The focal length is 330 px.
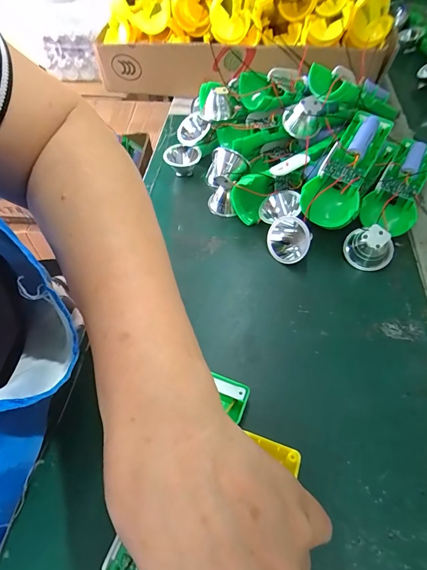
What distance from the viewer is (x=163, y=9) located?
1.503 ft

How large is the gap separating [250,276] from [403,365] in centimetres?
14.5

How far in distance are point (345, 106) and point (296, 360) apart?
0.302 meters

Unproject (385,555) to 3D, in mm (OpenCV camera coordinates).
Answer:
(100, 158, 195)

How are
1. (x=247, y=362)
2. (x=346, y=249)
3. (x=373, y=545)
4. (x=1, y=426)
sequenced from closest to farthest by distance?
(x=1, y=426)
(x=373, y=545)
(x=247, y=362)
(x=346, y=249)

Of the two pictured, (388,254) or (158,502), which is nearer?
(158,502)

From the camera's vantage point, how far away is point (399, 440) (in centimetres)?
22.9

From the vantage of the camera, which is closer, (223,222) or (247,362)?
(247,362)

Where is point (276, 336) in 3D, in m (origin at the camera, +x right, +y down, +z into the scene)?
(0.054, 0.044, 0.283)

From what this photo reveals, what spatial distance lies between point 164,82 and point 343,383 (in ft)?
1.619

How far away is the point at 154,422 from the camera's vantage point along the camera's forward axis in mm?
136

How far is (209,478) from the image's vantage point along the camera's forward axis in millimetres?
132

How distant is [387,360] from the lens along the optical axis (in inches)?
10.42

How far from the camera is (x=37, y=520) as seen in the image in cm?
21.3

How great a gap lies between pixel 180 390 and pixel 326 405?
0.149 metres

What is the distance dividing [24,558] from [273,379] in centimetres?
19.6

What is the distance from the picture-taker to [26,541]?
0.208 metres

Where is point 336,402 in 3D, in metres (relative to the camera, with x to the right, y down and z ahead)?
(0.091, 0.087, 0.247)

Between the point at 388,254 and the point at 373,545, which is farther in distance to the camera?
the point at 388,254

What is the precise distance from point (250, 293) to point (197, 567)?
21.5cm

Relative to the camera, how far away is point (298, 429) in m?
0.241

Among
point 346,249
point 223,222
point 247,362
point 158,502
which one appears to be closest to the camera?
point 158,502

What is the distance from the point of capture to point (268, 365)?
0.270 m
